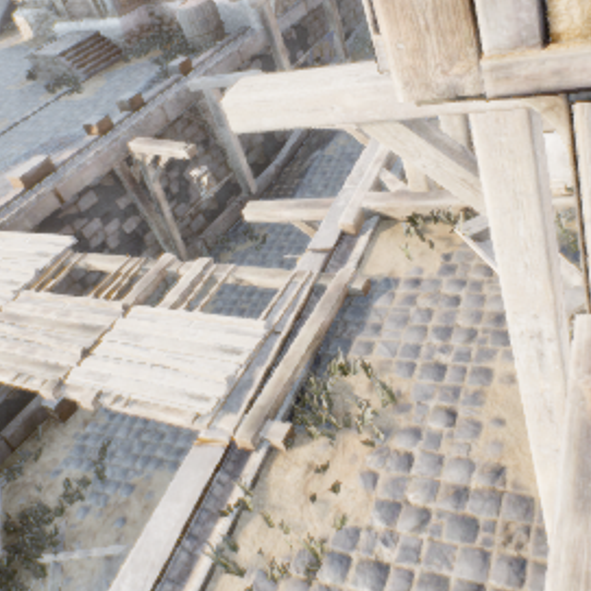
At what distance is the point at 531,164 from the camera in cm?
299

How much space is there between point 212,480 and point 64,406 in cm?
729

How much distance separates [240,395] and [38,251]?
506 centimetres

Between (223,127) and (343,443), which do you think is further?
(223,127)

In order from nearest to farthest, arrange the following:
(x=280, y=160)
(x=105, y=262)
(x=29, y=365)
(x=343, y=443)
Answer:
(x=343, y=443)
(x=29, y=365)
(x=105, y=262)
(x=280, y=160)

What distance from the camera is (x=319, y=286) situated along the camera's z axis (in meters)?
8.06

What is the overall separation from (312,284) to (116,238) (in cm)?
743

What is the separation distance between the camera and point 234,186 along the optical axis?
16.6 m

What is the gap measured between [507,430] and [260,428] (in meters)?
2.18

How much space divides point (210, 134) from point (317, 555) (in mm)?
12099

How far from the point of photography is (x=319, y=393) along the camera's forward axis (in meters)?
6.88

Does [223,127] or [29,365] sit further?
[223,127]

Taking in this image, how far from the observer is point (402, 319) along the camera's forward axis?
24.3 ft

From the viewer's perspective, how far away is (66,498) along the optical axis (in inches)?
450

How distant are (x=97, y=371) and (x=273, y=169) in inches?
411

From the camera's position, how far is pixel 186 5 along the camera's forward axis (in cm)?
1669

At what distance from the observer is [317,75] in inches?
128

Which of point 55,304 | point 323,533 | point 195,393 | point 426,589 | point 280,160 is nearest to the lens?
point 426,589

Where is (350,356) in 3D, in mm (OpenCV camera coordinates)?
(558, 587, 7225)

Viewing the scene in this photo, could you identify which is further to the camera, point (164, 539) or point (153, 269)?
point (153, 269)

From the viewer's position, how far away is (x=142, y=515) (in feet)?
35.6

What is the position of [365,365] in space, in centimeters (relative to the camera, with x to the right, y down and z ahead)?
(67, 63, 678)

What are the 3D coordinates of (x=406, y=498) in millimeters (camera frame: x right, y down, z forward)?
(895, 1590, 5820)
